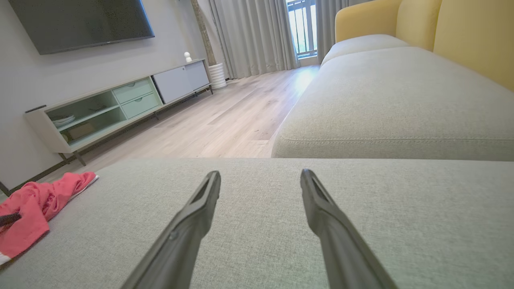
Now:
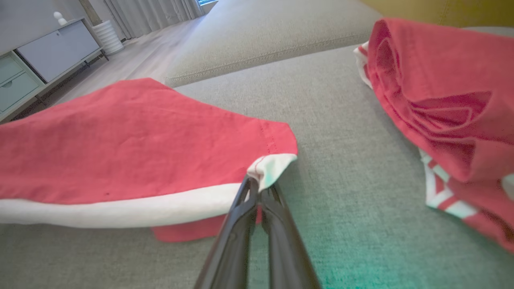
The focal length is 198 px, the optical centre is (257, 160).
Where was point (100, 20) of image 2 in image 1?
[215, 62]
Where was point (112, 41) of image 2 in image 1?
[220, 79]
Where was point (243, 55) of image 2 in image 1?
[371, 134]
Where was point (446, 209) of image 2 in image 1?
out of view
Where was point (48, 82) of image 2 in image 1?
[165, 103]
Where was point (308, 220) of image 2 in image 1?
out of view
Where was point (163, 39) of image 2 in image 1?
[260, 84]
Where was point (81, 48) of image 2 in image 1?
[196, 81]
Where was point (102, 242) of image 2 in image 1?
out of view
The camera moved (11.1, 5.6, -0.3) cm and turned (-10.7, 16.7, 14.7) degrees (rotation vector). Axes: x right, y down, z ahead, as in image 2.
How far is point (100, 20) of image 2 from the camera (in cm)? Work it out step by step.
In image 1: (215, 62)
Lens distortion: too large to triangulate
Estimated depth ≈ 242.5 cm
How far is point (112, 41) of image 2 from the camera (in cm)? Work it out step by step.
In image 1: (220, 79)
Lens distortion: small
Without the rotation = (220, 79) rotated by (10.7, -16.7, -14.7) degrees = (117, 41)
Disparity in x = 117 - 112 = 5 px, too small to triangulate
Estimated depth ≈ 249.6 cm
